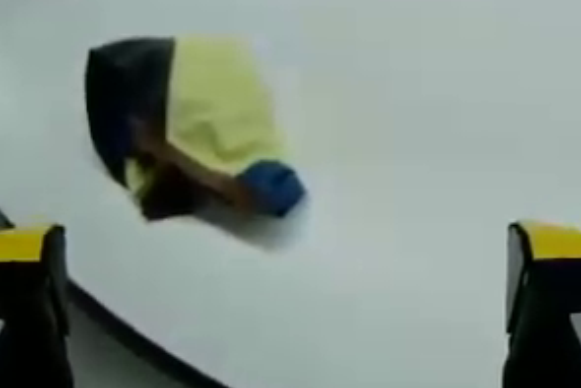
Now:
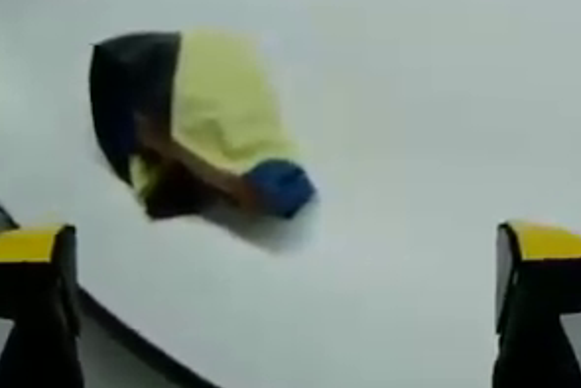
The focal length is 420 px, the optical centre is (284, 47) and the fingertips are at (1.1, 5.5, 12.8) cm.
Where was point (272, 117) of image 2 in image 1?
[265, 118]
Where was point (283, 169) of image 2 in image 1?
[275, 169]
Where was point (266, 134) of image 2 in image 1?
[259, 136]
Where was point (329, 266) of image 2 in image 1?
[324, 266]
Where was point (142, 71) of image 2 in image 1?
[136, 78]
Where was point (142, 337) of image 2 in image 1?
[139, 334]
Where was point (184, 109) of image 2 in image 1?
[178, 112]
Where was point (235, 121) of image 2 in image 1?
[228, 122]
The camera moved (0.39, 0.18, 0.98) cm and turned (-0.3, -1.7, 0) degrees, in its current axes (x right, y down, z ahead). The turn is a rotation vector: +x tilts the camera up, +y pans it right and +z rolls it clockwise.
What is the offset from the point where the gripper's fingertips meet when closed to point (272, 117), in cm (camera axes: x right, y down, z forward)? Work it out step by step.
Same point in image 1: (265, 118)
Lens distortion: small
Without the rotation = (265, 118) rotated by (0.3, 1.7, 0) degrees = (277, 116)
Disparity in x = 277 − 272 = 5 px, too small to triangulate
Depth ≈ 38.1 cm
Right of the camera = (x − centre x) × depth / focal length = (272 − 284) × 38.1 / 420 = -1.1 cm
Down from the camera = (y − centre y) × depth / focal length = (117 − 47) × 38.1 / 420 = 6.3 cm
From the fingertips = (right, down, depth) − fingertips = (-1.1, 6.3, 38.1) − (1.1, 5.5, 12.8) = (-2.2, 0.8, 25.3) cm
Between the fingers? no
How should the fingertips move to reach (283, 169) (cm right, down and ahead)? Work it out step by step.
Same point in image 1: (275, 169)
Lens distortion: small
Without the rotation = (275, 169) rotated by (0.3, 1.7, 0) degrees = (287, 167)
Disparity in x = 287 − 283 = 4 px, too small to triangulate
Depth ≈ 30.2 cm
Right of the camera ≈ -0.1 cm
Down from the camera ≈ 9.1 cm
From the fingertips = (right, down, depth) − fingertips = (-0.1, 9.1, 30.2) − (1.1, 5.5, 12.8) = (-1.2, 3.6, 17.4) cm
Between the fingers? no
